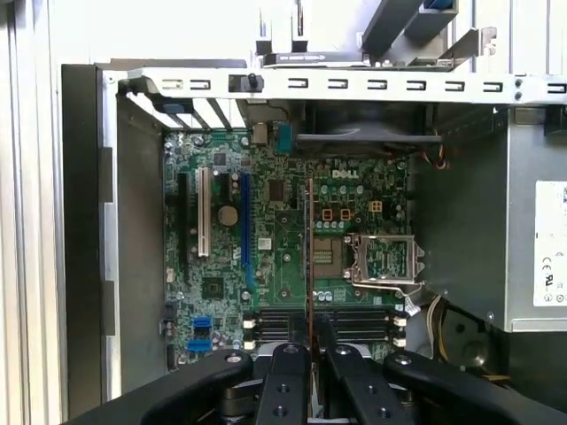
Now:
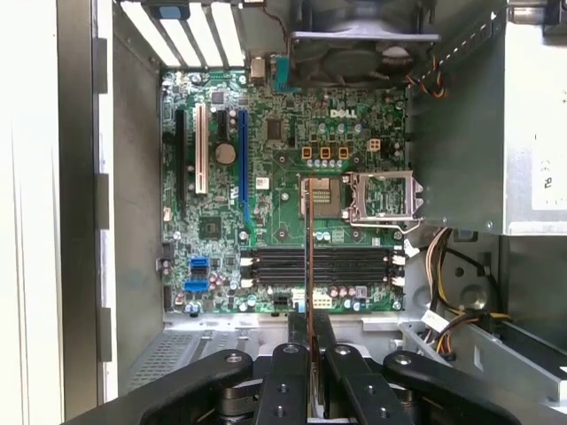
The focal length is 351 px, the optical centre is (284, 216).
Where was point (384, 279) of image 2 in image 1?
[386, 338]
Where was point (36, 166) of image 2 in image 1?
[40, 225]
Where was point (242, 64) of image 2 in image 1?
[244, 125]
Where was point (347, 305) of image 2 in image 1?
hidden
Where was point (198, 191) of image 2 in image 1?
[200, 254]
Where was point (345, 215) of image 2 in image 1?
[346, 275]
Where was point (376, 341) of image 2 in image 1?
hidden
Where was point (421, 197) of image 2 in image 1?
[422, 261]
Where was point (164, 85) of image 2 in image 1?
[166, 147]
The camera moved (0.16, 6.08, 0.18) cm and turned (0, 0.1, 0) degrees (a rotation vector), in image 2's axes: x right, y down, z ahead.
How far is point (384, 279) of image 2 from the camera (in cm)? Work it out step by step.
Match in image 1: (386, 338)
Lens distortion: small
Corrected for the turn = (386, 338) rotated by (0, -0.1, 0) degrees = (385, 338)
Shift in y = 338 - 279 = 59 px
Pixels from centre = 338 - 216 = 122 px
Depth = (focal length * move down - pixels from centre * move ahead) / shift = (351 * 6.08 - 122 * 0.18) / 59 = (2134.08 - 21.96) / 59 = 2112.12 / 59 = 35.8 cm
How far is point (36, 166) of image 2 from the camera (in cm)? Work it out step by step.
Match in image 1: (40, 225)
Lens distortion: small
Corrected for the turn = (40, 225) rotated by (0, -0.1, 0) degrees = (39, 225)
Shift in y = 225 - 166 = 59 px
Pixels from centre = 225 - 216 = 9 px
Depth = (focal length * move down - pixels from centre * move ahead) / shift = (351 * 6.08 - 9 * 0.18) / 59 = (2134.08 - 1.62) / 59 = 2132.46 / 59 = 36.1 cm
